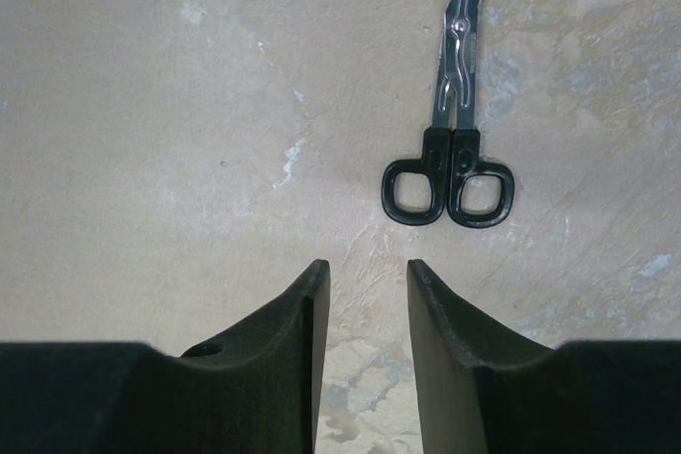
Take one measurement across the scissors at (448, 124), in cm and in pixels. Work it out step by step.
Real size ~ 9.2 cm
Edge pixels: (448, 5), (448, 213)
Size in the image = 213 - 5 = 208 px
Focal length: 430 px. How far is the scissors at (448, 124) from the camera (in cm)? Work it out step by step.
Depth = focal length * real size / size in the image = 430 * 9.2 / 208 = 19.0 cm
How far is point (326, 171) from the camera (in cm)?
21.3
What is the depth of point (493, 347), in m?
0.074
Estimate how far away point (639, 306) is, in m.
0.222
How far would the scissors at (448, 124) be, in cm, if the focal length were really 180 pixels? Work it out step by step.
Depth = focal length * real size / size in the image = 180 * 9.2 / 208 = 8.0 cm
